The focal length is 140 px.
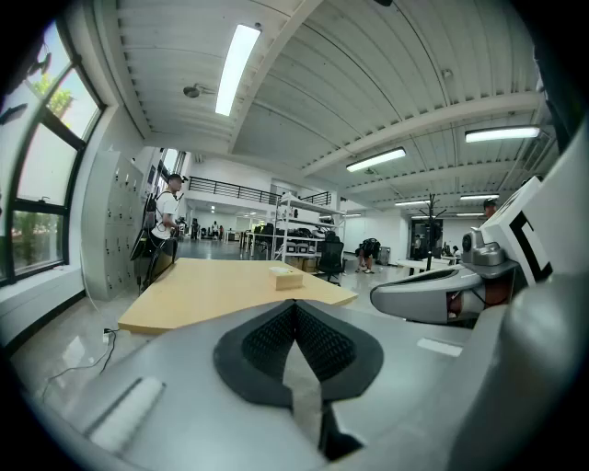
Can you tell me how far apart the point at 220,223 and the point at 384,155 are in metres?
5.39

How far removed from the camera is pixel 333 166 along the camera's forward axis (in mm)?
3159

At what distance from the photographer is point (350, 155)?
237.7 centimetres

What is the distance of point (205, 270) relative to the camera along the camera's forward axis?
825mm

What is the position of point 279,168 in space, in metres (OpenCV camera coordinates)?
(-0.386, -1.642, 3.255)

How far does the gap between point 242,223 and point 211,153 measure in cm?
336.1

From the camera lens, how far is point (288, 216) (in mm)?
2843

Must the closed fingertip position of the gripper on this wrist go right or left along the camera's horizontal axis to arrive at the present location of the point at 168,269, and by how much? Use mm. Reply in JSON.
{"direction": "left", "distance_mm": 783}

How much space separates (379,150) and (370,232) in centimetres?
410.4

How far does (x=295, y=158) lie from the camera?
119.79 inches

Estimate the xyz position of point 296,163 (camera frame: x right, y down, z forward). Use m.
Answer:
(0.049, -1.783, 3.240)

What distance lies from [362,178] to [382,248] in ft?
11.27

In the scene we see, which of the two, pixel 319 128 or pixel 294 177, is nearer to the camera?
pixel 319 128

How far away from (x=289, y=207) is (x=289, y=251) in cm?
96.2

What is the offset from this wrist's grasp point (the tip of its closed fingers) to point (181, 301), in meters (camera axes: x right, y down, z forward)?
(-0.439, 0.202, 0.304)

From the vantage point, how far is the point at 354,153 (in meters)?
2.27

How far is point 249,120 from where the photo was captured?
1866 mm

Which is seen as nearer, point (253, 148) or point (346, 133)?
point (346, 133)

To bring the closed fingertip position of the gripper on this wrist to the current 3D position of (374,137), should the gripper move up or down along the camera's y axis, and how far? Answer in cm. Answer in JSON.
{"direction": "up", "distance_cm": 165.2}

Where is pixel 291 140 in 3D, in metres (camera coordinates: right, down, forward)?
(-0.068, -1.813, 2.365)

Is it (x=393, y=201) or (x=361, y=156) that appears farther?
(x=393, y=201)

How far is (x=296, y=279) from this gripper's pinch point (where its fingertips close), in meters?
0.66

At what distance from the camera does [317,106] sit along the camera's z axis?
1513 millimetres

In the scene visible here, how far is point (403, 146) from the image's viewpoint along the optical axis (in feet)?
6.31

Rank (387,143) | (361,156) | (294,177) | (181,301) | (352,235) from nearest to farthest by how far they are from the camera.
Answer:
(181,301) → (387,143) → (361,156) → (294,177) → (352,235)

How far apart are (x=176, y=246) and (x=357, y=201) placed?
17.693 feet

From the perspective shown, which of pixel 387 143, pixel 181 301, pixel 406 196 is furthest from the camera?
pixel 406 196
